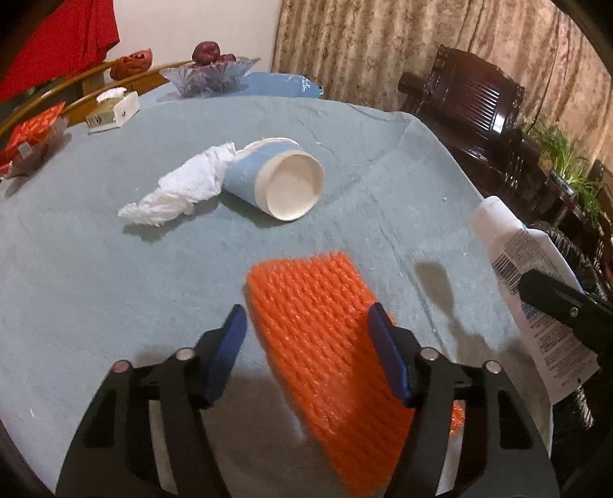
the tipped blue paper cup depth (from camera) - 151mm
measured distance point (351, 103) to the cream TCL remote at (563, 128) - not in this picture
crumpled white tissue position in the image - (180, 192)
